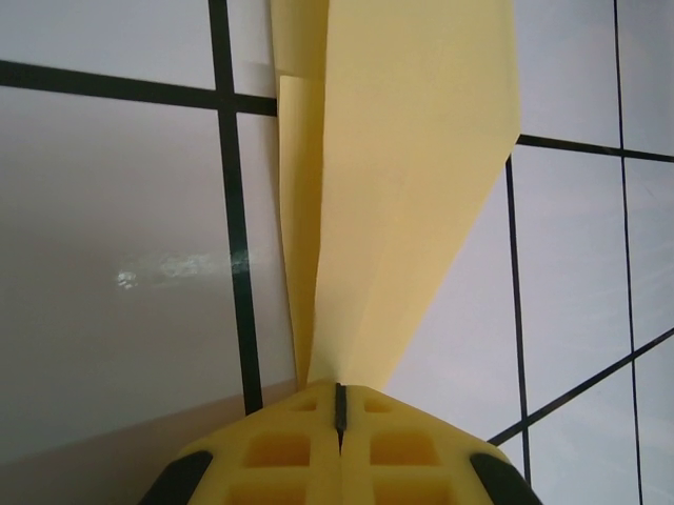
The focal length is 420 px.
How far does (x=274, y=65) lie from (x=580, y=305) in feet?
0.507

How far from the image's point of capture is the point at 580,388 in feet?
0.563

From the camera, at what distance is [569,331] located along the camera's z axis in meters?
0.166

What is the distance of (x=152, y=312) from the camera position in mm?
75

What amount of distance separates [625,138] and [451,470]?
208 mm

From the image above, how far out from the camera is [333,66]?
0.109 m

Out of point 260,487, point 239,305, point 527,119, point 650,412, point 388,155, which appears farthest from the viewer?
point 650,412

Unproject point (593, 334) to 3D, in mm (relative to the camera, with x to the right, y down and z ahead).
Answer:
(112, 34, 179)

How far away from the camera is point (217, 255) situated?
0.269 feet

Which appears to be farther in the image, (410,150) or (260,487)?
(410,150)

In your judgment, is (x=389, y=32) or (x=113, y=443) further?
(x=389, y=32)

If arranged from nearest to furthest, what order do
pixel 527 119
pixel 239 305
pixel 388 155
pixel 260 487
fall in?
pixel 260 487 → pixel 239 305 → pixel 388 155 → pixel 527 119

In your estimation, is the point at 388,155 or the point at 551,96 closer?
the point at 388,155

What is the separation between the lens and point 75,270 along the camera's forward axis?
0.223 ft

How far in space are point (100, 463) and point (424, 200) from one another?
0.101 metres

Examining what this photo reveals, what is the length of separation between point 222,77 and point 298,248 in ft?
0.129

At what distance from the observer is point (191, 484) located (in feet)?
0.187

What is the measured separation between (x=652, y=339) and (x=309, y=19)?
0.778 feet

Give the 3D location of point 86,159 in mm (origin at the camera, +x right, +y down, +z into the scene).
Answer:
(-41, -16, 69)

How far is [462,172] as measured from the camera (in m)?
0.134

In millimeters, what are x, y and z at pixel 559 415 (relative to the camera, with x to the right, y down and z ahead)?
(87, 62, 161)

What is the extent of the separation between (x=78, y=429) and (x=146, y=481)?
16 millimetres

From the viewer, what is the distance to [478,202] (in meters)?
0.132
